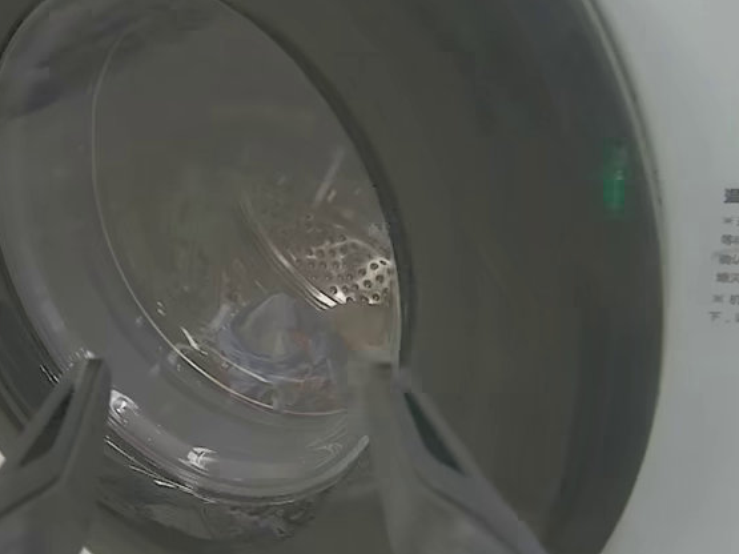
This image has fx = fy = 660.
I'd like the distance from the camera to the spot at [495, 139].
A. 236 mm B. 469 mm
A
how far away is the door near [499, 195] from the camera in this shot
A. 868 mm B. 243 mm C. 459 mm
B
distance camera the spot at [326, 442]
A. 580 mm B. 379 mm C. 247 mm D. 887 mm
B
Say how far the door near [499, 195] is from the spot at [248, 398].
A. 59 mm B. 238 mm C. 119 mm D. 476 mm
B
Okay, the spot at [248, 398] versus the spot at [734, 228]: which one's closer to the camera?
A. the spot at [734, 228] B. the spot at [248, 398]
A
